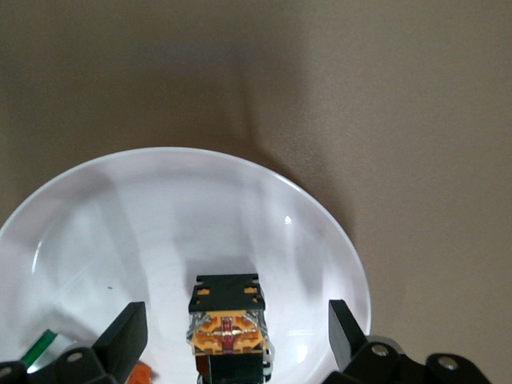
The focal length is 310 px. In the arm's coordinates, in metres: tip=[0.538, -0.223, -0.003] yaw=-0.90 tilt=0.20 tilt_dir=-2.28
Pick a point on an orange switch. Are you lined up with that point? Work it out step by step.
Orange switch: at (226, 320)
Spot straight below the gripper: (237, 305)
Offset right in the image ≈ -0.004 m
Offset up in the image ≈ 0.016 m, ignoring height (the point only appears below the landing spot because of the viewpoint)
Image right, in the arm's axes = (cos(yaw), sin(yaw)) = (cos(-0.90), sin(-0.90)) = (0.622, -0.783)
Image up, in the arm's axes = (-sin(yaw), cos(yaw)) = (0.783, 0.622)
Move = offset right × image right + offset up × image up = -0.004 × (0.622, -0.783) + 0.016 × (0.783, 0.622) = (0.010, 0.013) m
New position = tip + move = (0.538, -0.223) + (0.010, 0.013) = (0.548, -0.210) m
Length of the move = √(0.010² + 0.013²) = 0.016 m
Lined up (within 0.02 m)? 0.016 < 0.02, so yes
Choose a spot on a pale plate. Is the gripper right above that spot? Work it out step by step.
Pale plate: at (160, 208)
Spot straight below the gripper: (237, 305)
Offset right in the image ≈ -0.034 m
Offset up in the image ≈ 0.057 m
Image right, in the arm's axes = (cos(yaw), sin(yaw)) = (cos(-0.90), sin(-0.90)) = (0.622, -0.783)
Image up, in the arm's axes = (-sin(yaw), cos(yaw)) = (0.783, 0.622)
Move = offset right × image right + offset up × image up = -0.034 × (0.622, -0.783) + 0.057 × (0.783, 0.622) = (0.023, 0.062) m
New position = tip + move = (0.538, -0.223) + (0.023, 0.062) = (0.561, -0.161) m
Length of the move = √(0.023² + 0.062²) = 0.066 m
Lined up (within 0.02 m)? 0.066 ≥ 0.02, so no
